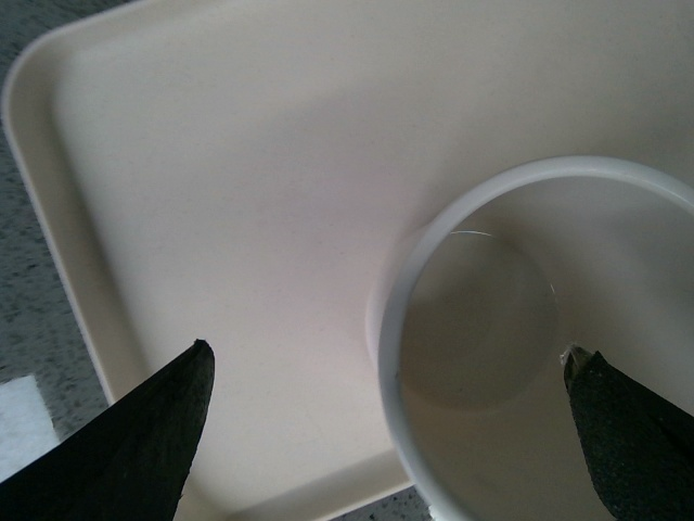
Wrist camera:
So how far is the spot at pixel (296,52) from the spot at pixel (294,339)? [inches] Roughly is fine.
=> 5 inches
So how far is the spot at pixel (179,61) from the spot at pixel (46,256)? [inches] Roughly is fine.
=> 4 inches
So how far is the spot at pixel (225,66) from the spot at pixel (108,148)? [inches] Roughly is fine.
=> 2 inches
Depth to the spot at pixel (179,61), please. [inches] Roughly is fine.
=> 7 inches
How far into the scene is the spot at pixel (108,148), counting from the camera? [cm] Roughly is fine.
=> 18 centimeters
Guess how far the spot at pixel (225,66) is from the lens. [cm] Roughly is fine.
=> 18 centimeters
